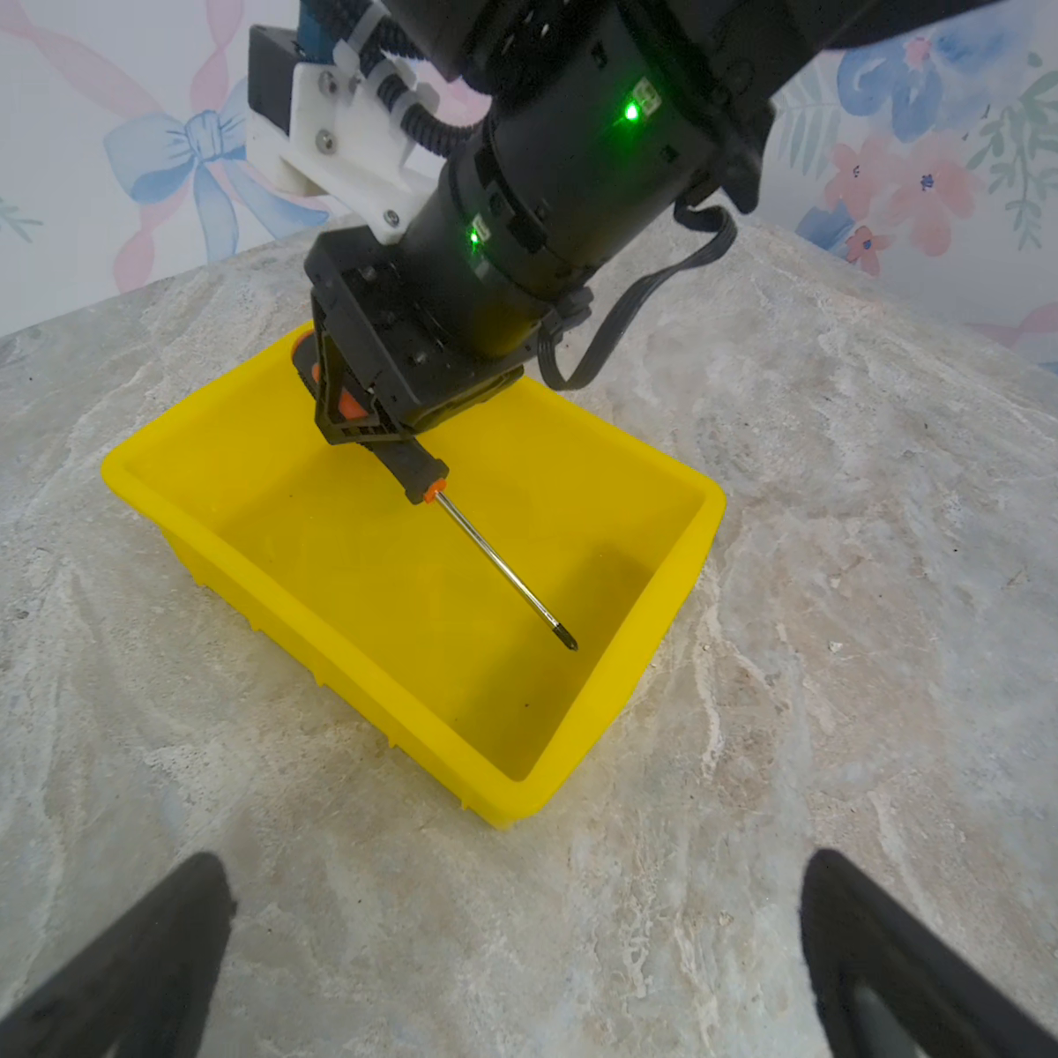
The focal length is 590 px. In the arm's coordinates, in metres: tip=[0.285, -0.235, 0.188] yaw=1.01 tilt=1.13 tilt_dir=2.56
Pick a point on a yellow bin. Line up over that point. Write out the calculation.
Yellow bin: pixel (291, 523)
Spot straight below the gripper: (484, 974)
Offset right in the picture ≈ -0.117 m
Offset up in the picture ≈ 0.202 m
Picture right, in the arm's axes = (cos(yaw), sin(yaw)) = (cos(1.01), sin(1.01)) = (0.532, 0.847)
Picture up, in the arm's axes = (-sin(yaw), cos(yaw)) = (-0.847, 0.532)
Move = offset right · picture right + offset up · picture up = -0.117 · (0.532, 0.847) + 0.202 · (-0.847, 0.532) = (-0.233, 0.008) m
Target = tip + move = (0.285, -0.235) + (-0.233, 0.008) = (0.052, -0.227) m
Length of the move = √((-0.233)² + 0.008²) = 0.233 m
Lined up to begin with (within 0.02 m)? 0.233 ≥ 0.02, so no
